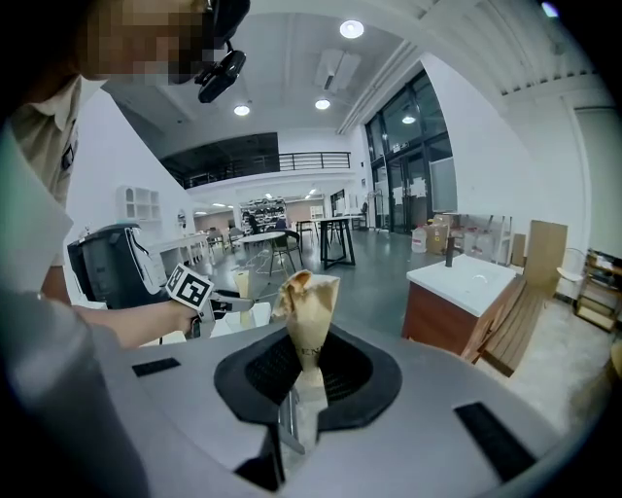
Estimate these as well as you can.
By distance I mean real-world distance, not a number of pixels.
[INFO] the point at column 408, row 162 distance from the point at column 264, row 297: 4.98m
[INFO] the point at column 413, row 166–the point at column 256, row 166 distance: 6.27m
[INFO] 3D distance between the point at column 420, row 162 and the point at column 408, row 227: 1.94m
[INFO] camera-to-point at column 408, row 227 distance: 4.12m
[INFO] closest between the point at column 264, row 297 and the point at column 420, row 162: The point at column 264, row 297
